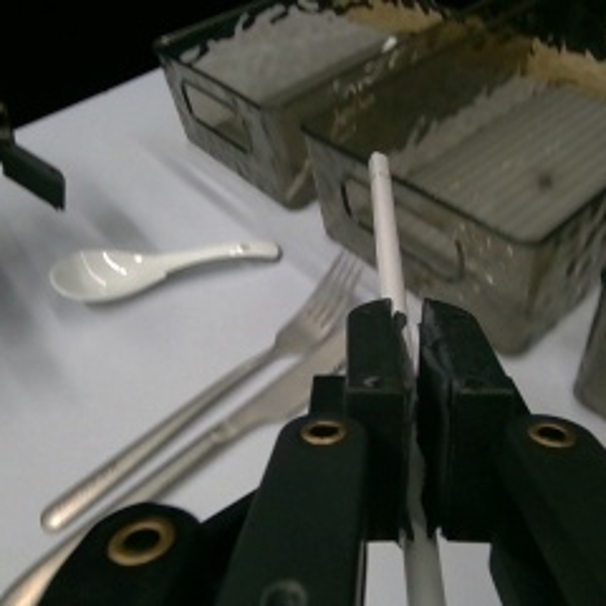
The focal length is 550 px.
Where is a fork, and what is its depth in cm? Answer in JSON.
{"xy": [326, 306], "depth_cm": 30.2}
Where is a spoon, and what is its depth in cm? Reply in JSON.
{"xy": [97, 276], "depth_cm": 33.2}
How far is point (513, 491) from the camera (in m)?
0.064
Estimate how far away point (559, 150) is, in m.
0.377
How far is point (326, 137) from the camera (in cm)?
31.2
